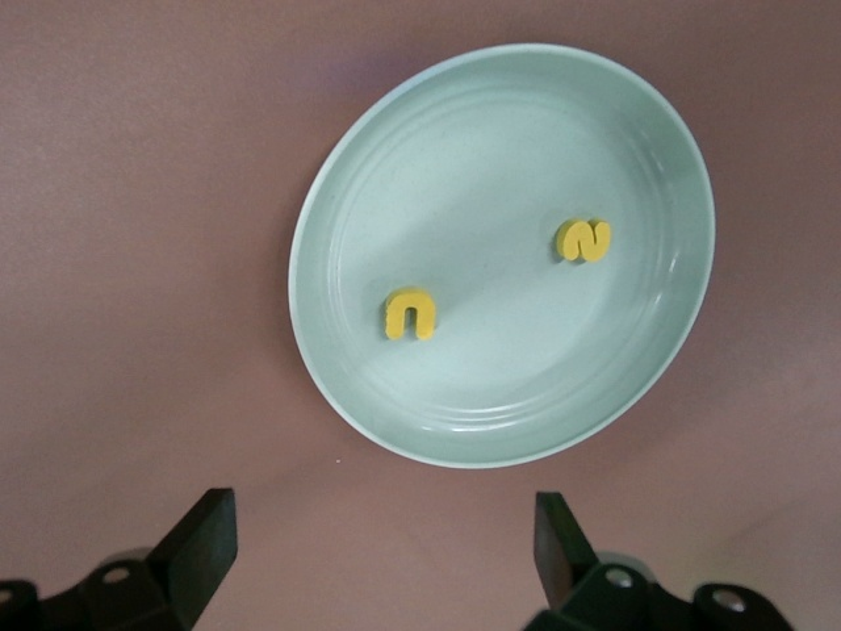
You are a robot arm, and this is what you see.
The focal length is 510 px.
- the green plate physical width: 0.20 meters
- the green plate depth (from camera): 0.23 meters
